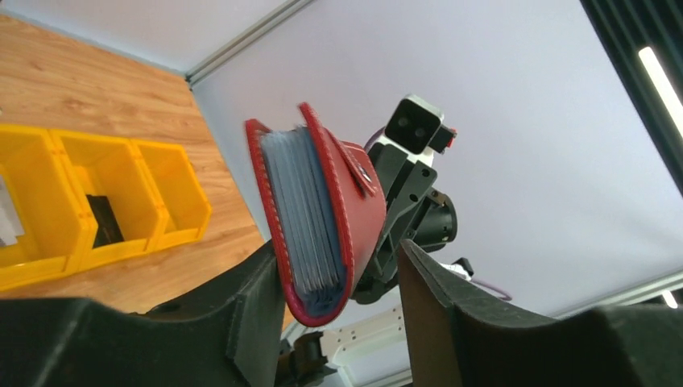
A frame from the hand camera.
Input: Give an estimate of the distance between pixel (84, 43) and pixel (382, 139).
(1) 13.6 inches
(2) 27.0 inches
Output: 2
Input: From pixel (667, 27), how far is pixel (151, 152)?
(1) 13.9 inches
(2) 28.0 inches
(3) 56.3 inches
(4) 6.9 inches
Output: 3
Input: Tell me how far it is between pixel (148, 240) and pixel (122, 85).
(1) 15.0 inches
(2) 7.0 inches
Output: 1
